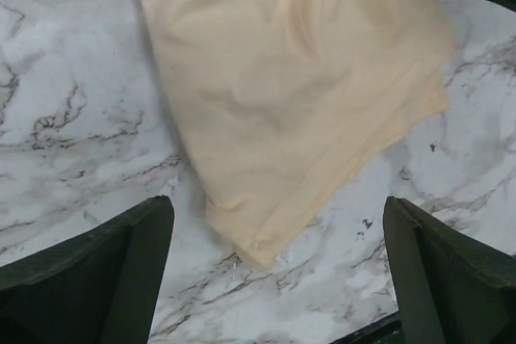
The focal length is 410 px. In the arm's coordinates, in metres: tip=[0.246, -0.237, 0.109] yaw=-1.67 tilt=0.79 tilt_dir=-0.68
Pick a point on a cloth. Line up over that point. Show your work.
Cloth: pixel (300, 33)
Where the gripper would land: (206, 158)
Gap right in the image ≈ 0.061 m
Gap up in the image ≈ 0.066 m
Image right, in the arm's axes = (cos(yaw), sin(yaw)) = (cos(-1.67), sin(-1.67)) = (-0.099, -0.995)
Image up, in the arm's axes = (-sin(yaw), cos(yaw)) = (0.995, -0.099)
Move = gap right × image right + gap up × image up = 0.061 × (-0.099, -0.995) + 0.066 × (0.995, -0.099) = (0.060, -0.067) m
Target = tip + move = (0.246, -0.237) + (0.060, -0.067) = (0.306, -0.304) m
Length of the move = √(0.060² + (-0.067)²) = 0.090 m
Lined up already (within 0.02 m)? 0.090 ≥ 0.02, so no
